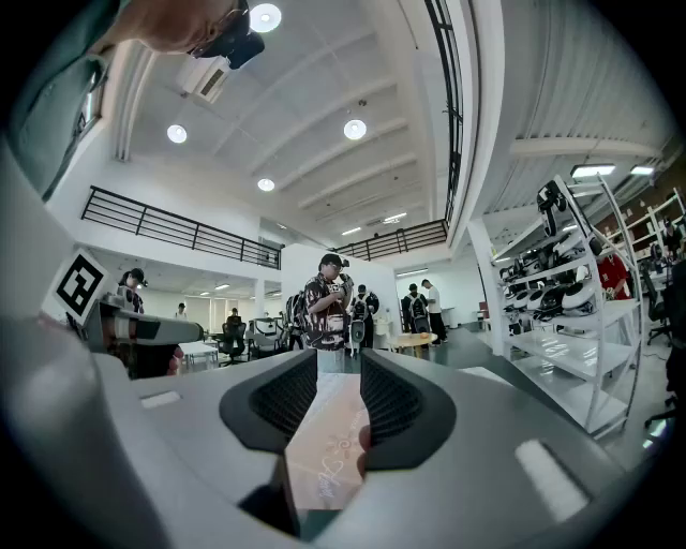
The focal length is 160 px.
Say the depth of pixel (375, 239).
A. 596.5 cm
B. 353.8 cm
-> A
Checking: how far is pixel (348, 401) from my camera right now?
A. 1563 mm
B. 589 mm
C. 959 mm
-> B
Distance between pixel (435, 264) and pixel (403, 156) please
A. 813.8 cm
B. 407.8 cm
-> B
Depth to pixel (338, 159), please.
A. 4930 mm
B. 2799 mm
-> A
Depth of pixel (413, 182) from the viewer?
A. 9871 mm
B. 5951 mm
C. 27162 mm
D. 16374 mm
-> B
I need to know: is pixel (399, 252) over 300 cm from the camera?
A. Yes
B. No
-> A
